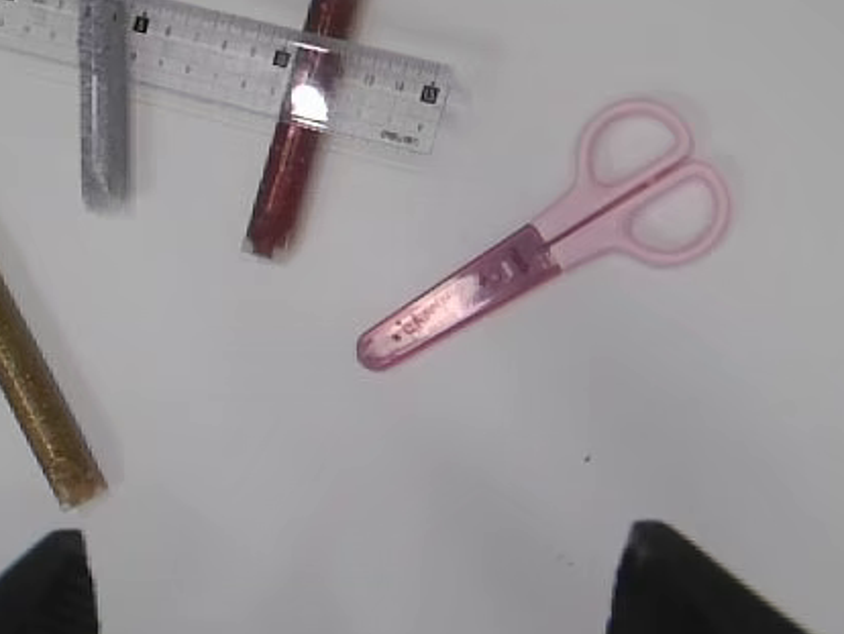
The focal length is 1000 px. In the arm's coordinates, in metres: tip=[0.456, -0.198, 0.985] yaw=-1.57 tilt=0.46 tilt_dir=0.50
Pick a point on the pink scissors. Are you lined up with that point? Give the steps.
Pink scissors: at (537, 263)
Going straight down, the gripper lands at: (480, 406)
Error right in the picture ≈ 0.017 m
Error up in the picture ≈ 0.045 m
Picture right, in the arm's axes = (cos(yaw), sin(yaw)) = (cos(-1.57), sin(-1.57)) = (0.001, -1.000)
Picture up, in the arm's axes = (-sin(yaw), cos(yaw)) = (1.000, 0.001)
Move = error right × picture right + error up × picture up = 0.017 × (0.001, -1.000) + 0.045 × (1.000, 0.001) = (0.045, -0.017) m
Target = tip + move = (0.456, -0.198) + (0.045, -0.017) = (0.501, -0.215) m
Distance to move = √(0.045² + (-0.017)²) = 0.048 m
Lined up (within 0.02 m)? 0.048 ≥ 0.02, so no
